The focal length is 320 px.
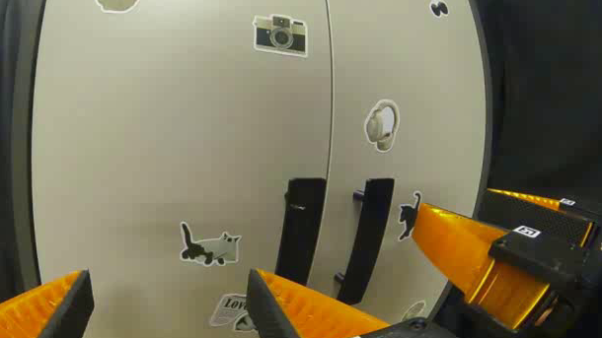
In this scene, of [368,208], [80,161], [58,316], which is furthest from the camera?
[368,208]

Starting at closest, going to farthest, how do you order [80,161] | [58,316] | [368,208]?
1. [58,316]
2. [80,161]
3. [368,208]

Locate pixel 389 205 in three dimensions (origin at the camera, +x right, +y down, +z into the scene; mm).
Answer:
(82, 37, 278)

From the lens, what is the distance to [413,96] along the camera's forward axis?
0.32m

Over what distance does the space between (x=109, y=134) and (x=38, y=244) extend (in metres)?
0.12

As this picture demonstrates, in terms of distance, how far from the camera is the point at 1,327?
0.06 meters

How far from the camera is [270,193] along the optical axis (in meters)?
0.26

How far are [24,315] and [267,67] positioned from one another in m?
0.25

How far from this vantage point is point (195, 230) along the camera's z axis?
0.24 metres

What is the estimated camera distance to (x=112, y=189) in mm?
206

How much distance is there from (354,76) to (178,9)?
0.17 m

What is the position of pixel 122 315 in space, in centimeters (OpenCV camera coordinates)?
(-14.3, 15.9, 22.6)

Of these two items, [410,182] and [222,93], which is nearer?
[222,93]

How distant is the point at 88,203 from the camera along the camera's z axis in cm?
19.9

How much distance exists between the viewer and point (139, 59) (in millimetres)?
201

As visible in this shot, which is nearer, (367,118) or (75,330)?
(75,330)

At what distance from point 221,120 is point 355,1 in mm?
198

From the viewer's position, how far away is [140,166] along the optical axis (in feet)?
0.70

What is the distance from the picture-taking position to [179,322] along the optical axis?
0.823 ft

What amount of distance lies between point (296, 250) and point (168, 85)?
17.6cm

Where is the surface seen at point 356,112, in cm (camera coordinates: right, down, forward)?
(5.4, -5.6, 28.8)

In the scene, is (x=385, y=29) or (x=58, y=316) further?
(x=385, y=29)

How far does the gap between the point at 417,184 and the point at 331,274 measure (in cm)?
13.8
